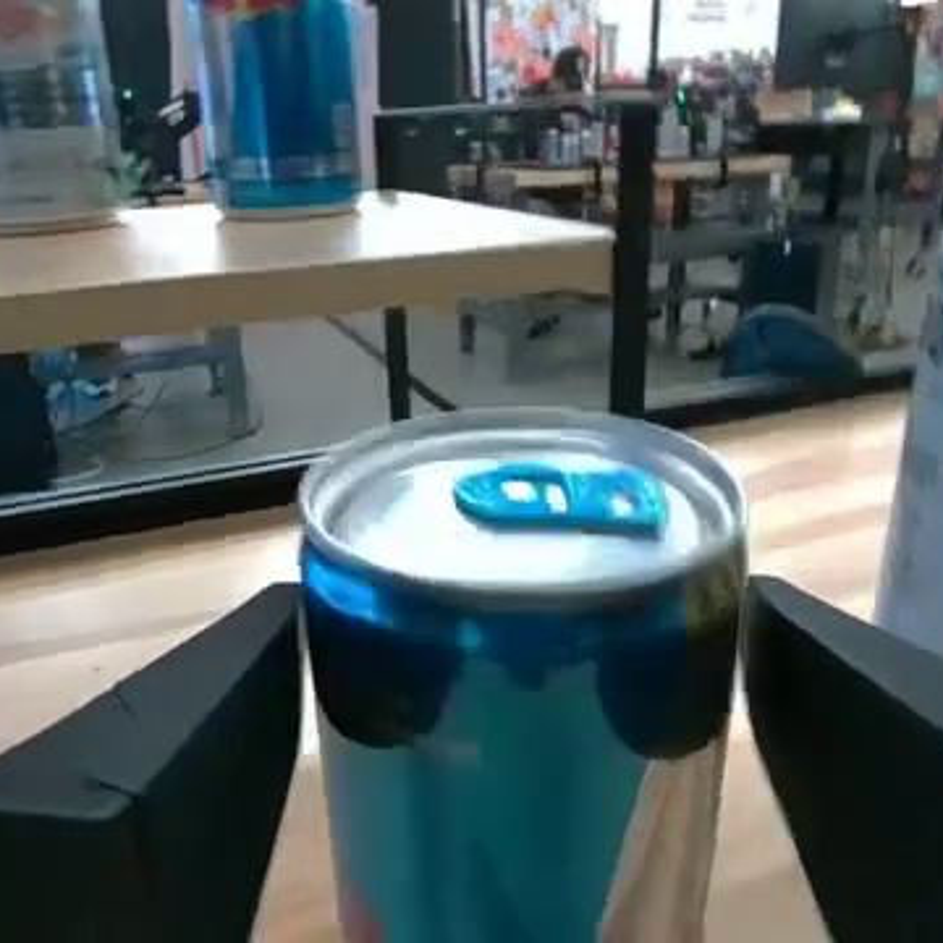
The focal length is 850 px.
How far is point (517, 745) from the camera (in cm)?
8.3
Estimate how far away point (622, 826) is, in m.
0.09
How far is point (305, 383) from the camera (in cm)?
371.1
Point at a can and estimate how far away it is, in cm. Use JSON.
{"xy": [519, 656], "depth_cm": 8.0}
